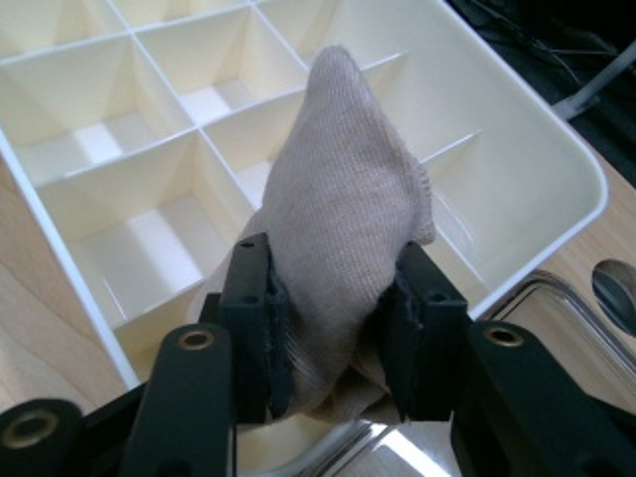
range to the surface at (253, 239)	98mm
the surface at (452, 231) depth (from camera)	240mm
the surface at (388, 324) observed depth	85mm
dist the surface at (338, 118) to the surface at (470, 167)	164mm
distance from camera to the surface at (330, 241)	83mm
